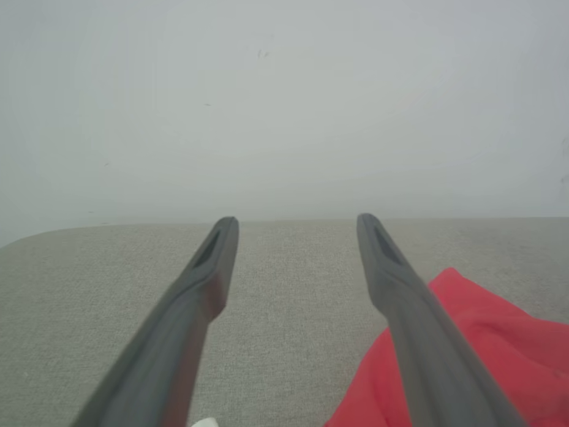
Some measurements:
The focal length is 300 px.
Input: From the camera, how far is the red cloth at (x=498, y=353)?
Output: 20.7 centimetres.
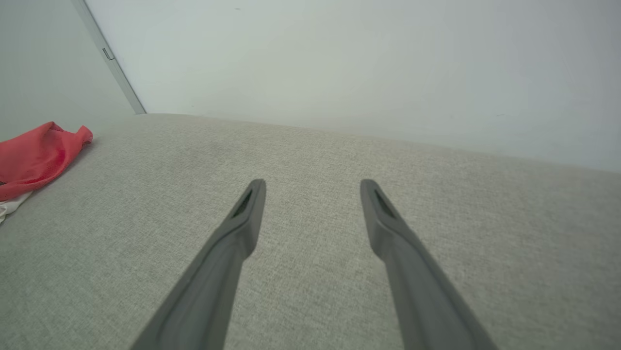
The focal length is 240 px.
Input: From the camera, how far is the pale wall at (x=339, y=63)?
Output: 43.8 centimetres.
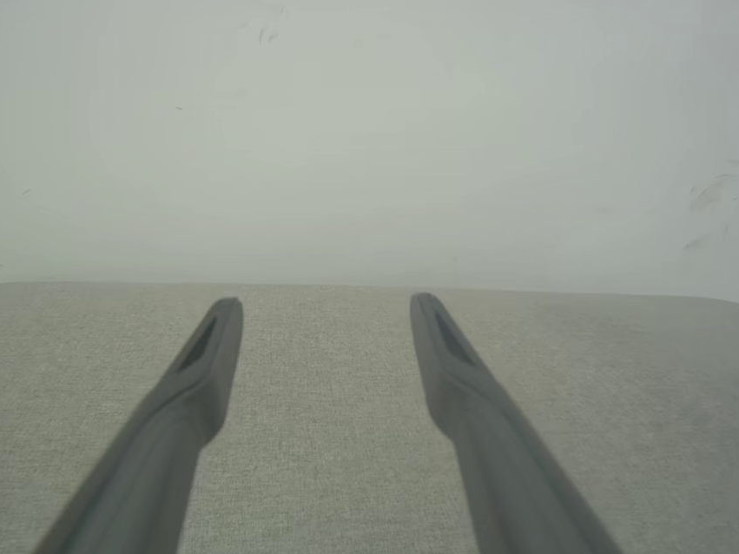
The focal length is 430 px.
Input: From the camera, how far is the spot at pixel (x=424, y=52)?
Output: 54.2 centimetres.
